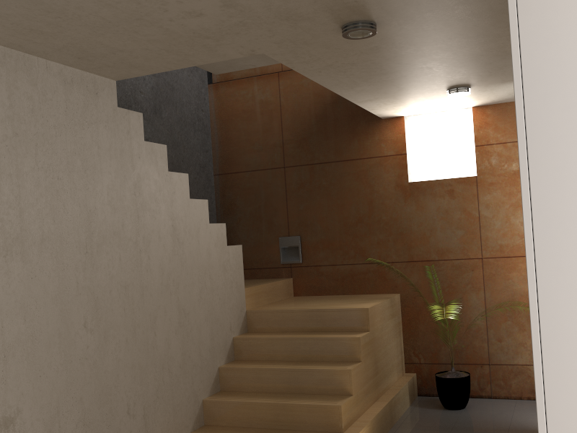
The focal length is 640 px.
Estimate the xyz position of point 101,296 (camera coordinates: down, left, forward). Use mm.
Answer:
(460, 1069, 3677)

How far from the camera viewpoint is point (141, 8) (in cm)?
278

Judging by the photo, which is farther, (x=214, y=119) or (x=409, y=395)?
(x=214, y=119)

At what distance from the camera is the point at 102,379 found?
364 cm

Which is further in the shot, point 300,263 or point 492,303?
point 300,263

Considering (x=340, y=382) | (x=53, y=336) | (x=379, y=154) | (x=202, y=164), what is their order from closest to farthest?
(x=53, y=336) < (x=340, y=382) < (x=379, y=154) < (x=202, y=164)

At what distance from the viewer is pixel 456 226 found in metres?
5.57

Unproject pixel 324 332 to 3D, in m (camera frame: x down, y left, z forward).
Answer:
(0.90, -0.28, 4.97)

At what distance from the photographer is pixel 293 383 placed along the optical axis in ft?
15.0

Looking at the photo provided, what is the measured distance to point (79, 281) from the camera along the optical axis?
3529 millimetres

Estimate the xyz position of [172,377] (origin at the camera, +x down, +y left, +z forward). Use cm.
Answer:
(107, 77, 426)

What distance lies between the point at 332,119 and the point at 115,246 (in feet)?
9.36

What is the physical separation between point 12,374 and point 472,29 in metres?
2.87

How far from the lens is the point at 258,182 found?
6.34m

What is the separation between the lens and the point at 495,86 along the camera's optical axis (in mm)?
4751

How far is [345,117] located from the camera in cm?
598

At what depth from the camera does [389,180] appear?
5814 mm

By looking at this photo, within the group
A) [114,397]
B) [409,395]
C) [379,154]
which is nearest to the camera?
[114,397]

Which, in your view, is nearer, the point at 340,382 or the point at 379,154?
the point at 340,382

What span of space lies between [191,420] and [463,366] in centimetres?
247

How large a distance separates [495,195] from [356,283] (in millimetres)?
1482

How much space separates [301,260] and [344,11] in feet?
11.4

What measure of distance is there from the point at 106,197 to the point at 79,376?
3.36 feet
